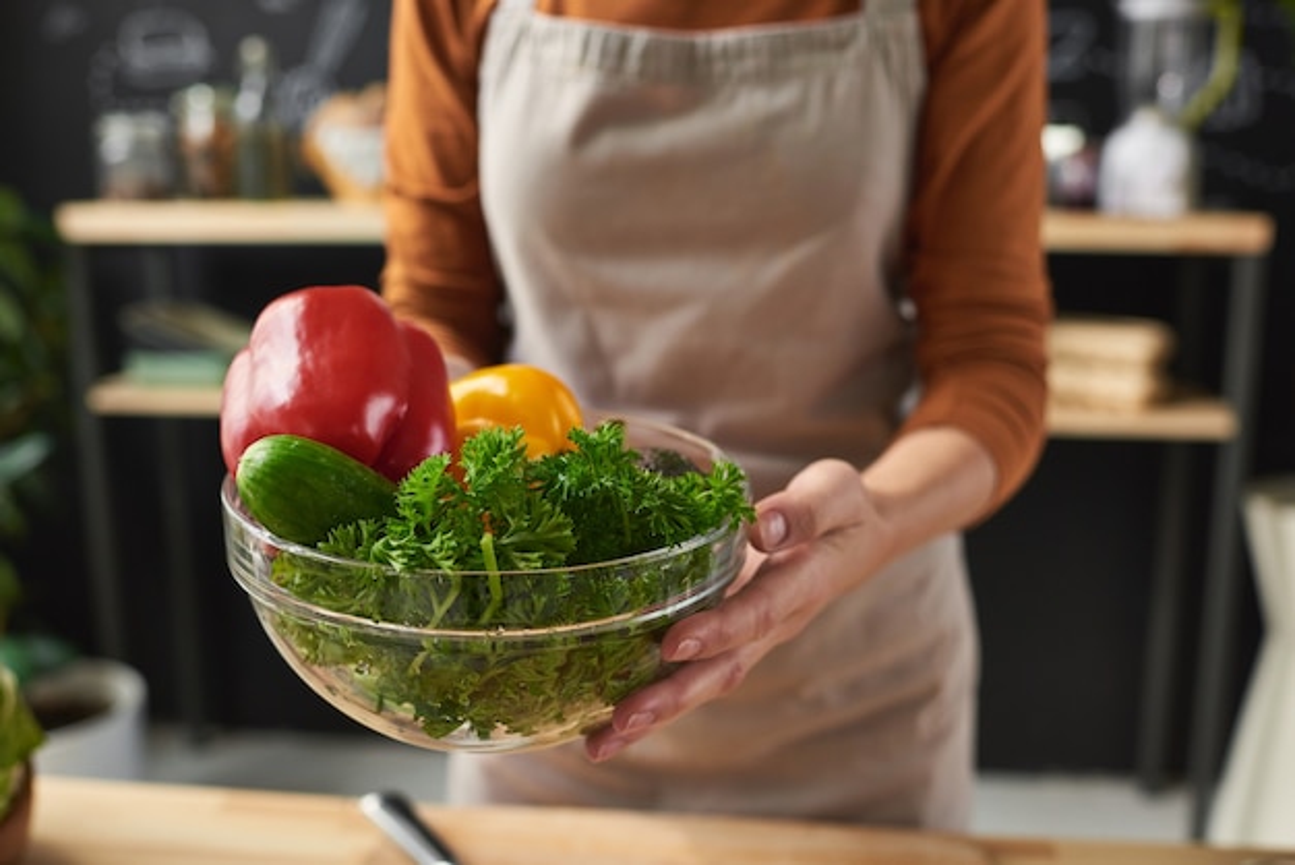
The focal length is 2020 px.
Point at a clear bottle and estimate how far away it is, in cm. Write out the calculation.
Pixel: (259, 125)
Edge pixels: (253, 36), (263, 197)
Span in pixels = √((263 - 253)² + (197 - 36)²) = 161 px
True span ≈ 20.4 cm
Distance from the camera = focal length × true span / span in pixels = 2020 × 20.4 / 161 = 256.0 cm
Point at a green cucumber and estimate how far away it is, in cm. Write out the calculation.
Pixel: (309, 487)
Edge pixels: (234, 474), (394, 503)
Span in pixels = √((394 - 234)² + (503 - 474)²) = 163 px
True span ≈ 6.7 cm
Distance from the camera = focal length × true span / span in pixels = 2020 × 6.7 / 163 = 83.0 cm
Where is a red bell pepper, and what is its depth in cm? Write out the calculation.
Pixel: (340, 381)
Edge pixels: (232, 363), (449, 400)
Span in pixels = √((449 - 232)² + (400 - 363)²) = 220 px
True span ≈ 9.9 cm
Distance from the camera = focal length × true span / span in pixels = 2020 × 9.9 / 220 = 90.9 cm
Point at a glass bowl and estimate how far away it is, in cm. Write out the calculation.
Pixel: (466, 654)
Edge pixels: (276, 646), (723, 592)
Span in pixels = √((723 - 276)² + (646 - 592)²) = 450 px
True span ≈ 18.7 cm
Distance from the camera = focal length × true span / span in pixels = 2020 × 18.7 / 450 = 83.9 cm
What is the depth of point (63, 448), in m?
2.928
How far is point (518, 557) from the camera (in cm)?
81.0
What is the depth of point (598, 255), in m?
1.281
